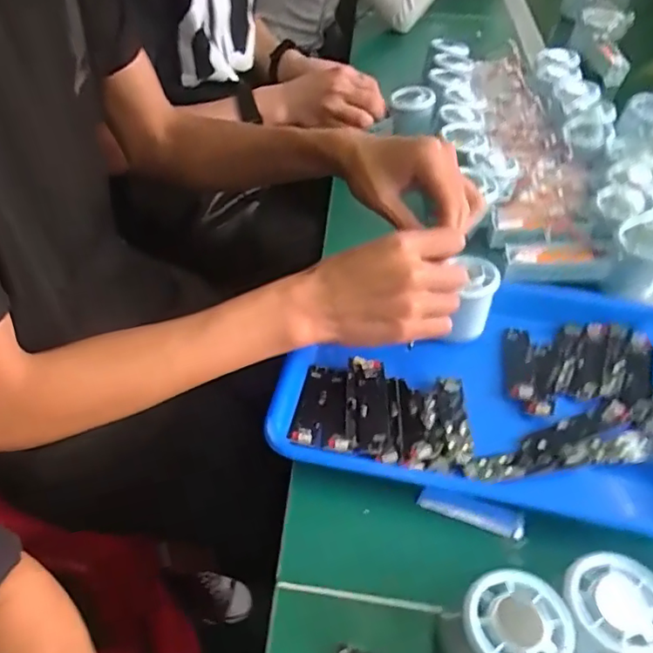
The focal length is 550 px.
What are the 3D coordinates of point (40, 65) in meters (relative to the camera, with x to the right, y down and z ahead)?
(-0.189, -0.168, 0.366)

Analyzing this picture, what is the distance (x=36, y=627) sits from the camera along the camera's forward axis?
27.9 centimetres

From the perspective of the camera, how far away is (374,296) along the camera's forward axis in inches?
17.11

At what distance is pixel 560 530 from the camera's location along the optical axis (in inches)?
16.12

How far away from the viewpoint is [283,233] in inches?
32.76

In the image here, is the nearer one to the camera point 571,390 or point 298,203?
point 571,390

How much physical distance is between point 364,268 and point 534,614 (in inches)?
9.89

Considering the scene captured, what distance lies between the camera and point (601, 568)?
337 mm

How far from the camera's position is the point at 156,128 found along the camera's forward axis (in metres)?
0.69

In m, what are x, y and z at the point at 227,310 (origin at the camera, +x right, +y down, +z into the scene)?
(-0.078, -0.010, 0.420)

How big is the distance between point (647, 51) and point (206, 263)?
120.9 cm

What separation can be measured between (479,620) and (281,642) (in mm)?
142

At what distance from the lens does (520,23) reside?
1417mm

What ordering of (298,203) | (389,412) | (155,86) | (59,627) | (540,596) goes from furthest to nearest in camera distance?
(298,203) > (155,86) > (389,412) > (540,596) > (59,627)

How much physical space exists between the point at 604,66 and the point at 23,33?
94.4 centimetres

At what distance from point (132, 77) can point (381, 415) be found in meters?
0.43

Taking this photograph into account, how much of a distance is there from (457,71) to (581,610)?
77.4cm

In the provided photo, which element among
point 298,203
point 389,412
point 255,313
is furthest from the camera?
point 298,203

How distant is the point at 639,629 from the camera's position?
1.036 feet

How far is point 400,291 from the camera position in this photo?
43.4 centimetres

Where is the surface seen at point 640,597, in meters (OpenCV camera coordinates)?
(0.175, 0.156, 0.327)

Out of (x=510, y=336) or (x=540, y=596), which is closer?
(x=540, y=596)

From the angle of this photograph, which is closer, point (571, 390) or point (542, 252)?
point (571, 390)
